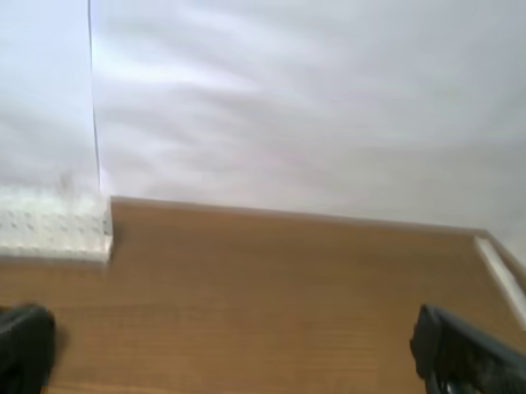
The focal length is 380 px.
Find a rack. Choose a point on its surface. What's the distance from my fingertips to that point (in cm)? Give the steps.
Where the fingertips would meet: at (231, 326), depth ≈ 9.9 cm
Rack: at (40, 222), depth ≈ 51.8 cm
Forward = object depth - fingertip depth = 51.8 - 9.9 = 41.9 cm
Right of the fingertips ≈ -26.2 cm
Down from the fingertips ≈ -1.4 cm
Total distance = √(forward² + right² + down²) = √(41.9² + (-26.2)² + (-1.4)²) = 49.4 cm
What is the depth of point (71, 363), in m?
0.413
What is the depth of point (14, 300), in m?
0.479
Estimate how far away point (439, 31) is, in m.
0.543
